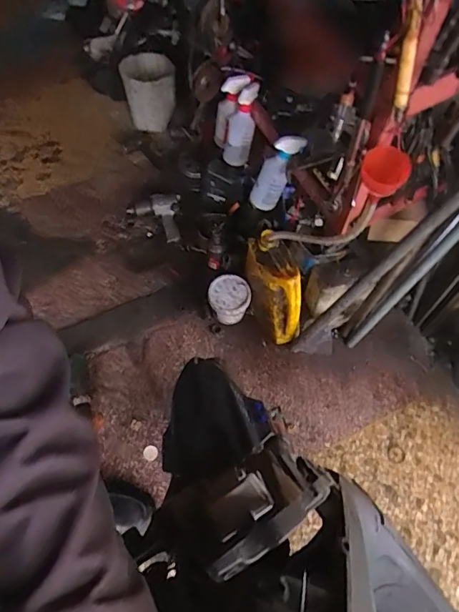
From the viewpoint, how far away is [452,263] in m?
1.275

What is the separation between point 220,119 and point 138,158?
0.493 metres

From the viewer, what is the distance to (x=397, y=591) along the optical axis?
76.4cm

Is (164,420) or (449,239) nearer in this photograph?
(449,239)

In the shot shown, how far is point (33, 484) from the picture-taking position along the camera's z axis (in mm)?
271

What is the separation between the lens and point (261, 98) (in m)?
1.217

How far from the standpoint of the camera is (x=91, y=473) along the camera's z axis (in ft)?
0.955

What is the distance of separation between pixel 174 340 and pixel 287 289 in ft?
1.327

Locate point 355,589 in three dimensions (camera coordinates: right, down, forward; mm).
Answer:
(109, 245, 401)

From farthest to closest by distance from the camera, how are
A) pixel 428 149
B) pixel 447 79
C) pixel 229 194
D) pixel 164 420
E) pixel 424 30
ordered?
1. pixel 229 194
2. pixel 164 420
3. pixel 428 149
4. pixel 447 79
5. pixel 424 30

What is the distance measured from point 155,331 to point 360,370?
61.1cm

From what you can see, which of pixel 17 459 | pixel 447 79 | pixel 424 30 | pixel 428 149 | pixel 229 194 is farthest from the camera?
pixel 229 194

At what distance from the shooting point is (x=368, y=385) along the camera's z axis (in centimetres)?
133.3

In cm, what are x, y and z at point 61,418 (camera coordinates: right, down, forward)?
(-10.7, 7.2, 29.7)

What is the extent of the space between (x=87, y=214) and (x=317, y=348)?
92.9 centimetres

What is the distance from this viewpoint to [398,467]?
123.8cm

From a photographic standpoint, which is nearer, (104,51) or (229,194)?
(229,194)

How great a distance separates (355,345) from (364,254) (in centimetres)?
26.9

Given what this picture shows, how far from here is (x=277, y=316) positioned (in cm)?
126.7

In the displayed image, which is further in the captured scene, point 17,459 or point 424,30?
point 424,30

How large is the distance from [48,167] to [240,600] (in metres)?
1.650

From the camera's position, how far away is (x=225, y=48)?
4.099ft

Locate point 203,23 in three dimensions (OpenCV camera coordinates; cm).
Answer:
(-6.6, -71.8, 118.3)
